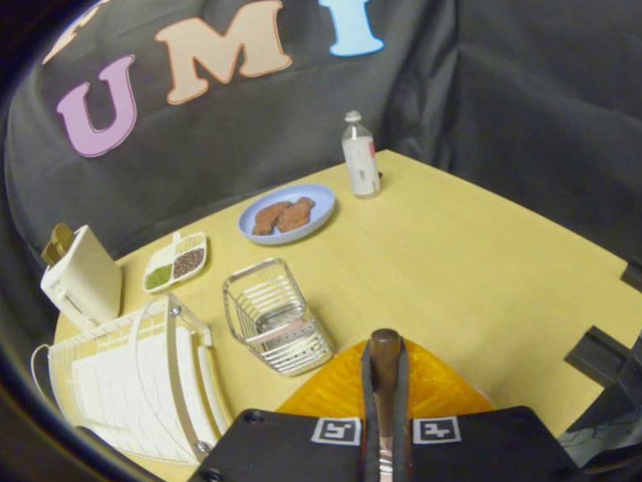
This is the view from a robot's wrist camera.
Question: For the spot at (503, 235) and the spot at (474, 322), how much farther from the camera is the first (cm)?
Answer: The spot at (503, 235) sits 10.0 cm further back.

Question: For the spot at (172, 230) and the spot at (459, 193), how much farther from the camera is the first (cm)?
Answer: The spot at (172, 230) sits 33.6 cm further back.

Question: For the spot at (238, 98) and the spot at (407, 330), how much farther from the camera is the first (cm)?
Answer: The spot at (238, 98) sits 39.5 cm further back.

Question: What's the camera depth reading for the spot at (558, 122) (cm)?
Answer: 55.2 cm, roughly.

